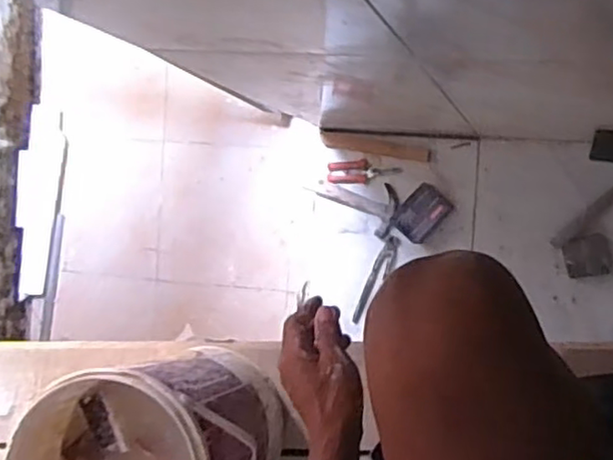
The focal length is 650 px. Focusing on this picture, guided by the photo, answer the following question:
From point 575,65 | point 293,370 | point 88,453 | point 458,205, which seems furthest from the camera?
point 458,205

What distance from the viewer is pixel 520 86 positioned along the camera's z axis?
1.40m

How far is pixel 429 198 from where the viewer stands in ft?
4.72

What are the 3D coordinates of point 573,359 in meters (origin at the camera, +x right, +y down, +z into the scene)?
(0.283, 0.137, 0.643)

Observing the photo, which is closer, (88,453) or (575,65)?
(88,453)

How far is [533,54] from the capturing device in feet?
4.50

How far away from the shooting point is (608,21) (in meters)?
1.27

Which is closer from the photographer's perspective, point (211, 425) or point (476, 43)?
point (211, 425)

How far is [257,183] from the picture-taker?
246.9 cm

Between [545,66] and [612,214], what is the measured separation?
364 mm

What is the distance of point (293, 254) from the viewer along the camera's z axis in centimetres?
243.0

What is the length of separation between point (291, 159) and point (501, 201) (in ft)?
3.53

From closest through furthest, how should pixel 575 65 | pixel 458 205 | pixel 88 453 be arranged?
1. pixel 88 453
2. pixel 575 65
3. pixel 458 205

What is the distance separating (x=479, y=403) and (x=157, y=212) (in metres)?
2.39

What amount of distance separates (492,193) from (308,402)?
1.03m

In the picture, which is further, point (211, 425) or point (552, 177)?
point (552, 177)

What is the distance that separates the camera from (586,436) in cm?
38.3

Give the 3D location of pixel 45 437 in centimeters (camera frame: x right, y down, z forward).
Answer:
(-23.2, 19.4, 67.0)

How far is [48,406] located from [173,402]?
0.13 metres

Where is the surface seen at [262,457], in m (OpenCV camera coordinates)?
(-0.040, 0.238, 0.705)

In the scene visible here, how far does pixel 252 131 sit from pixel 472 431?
2137 mm

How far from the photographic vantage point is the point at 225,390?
675 millimetres

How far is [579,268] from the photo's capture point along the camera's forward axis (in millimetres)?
1362
